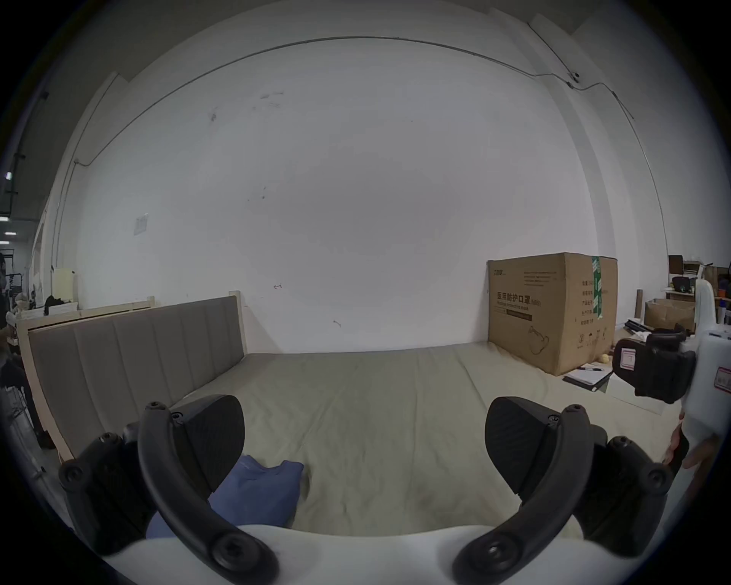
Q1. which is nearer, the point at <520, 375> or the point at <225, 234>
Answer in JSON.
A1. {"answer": "point at <520, 375>"}

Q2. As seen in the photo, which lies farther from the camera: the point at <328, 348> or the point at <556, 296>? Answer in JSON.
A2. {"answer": "point at <328, 348>"}

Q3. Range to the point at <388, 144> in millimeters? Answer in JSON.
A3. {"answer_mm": 1137}

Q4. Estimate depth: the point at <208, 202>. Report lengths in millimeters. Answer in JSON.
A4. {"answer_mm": 1136}

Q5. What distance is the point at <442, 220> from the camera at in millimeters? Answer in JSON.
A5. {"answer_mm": 1179}

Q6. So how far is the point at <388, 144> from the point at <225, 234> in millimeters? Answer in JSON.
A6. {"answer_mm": 1163}

